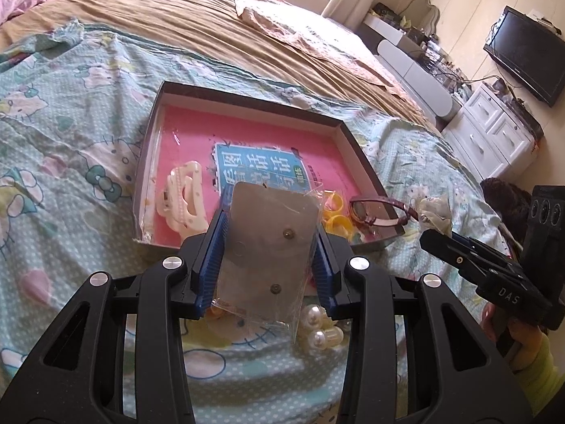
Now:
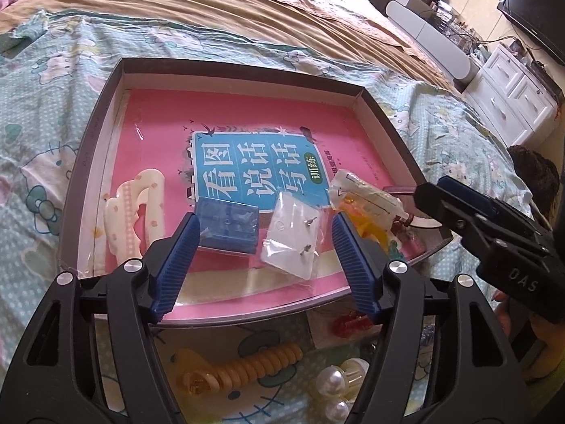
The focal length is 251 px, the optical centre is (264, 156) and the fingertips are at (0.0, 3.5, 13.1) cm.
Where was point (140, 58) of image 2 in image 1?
[175, 83]
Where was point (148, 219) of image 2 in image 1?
[193, 191]
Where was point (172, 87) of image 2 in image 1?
[198, 108]
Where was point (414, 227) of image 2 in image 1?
[375, 226]
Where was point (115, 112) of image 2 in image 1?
[157, 121]
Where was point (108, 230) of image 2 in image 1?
[156, 201]
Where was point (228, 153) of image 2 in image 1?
[240, 160]
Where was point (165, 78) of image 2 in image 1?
[194, 101]
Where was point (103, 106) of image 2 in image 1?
[153, 115]
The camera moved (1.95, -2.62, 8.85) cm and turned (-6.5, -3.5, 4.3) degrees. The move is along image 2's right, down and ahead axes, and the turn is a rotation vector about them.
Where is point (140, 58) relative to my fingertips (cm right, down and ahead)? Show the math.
Match in image 1: (175, 83)
Lens distortion: too large to triangulate
Depth by eye ≈ 21.3 cm
Right of the camera ≈ -12.3 cm
Down from the camera ≈ -9.7 cm
From the fingertips = (right, down, depth) − fingertips = (-12.3, -9.7, 21.3) − (0.0, 3.5, 13.1) = (-12.3, -13.2, 8.2) cm
Would closing now pinch that exact spot? no
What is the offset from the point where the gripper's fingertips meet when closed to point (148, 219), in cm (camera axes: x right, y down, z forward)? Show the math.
Match in image 1: (193, 191)
Lens distortion: too large to triangulate
Depth by eye ≈ 13.1 cm
Right of the camera ≈ -6.7 cm
Down from the camera ≈ 3.6 cm
From the fingertips = (right, down, depth) − fingertips = (-6.7, 3.6, 13.1) − (0.0, 3.5, 13.1) = (-6.7, 0.1, 0.0) cm
Would closing now pinch that exact spot? no
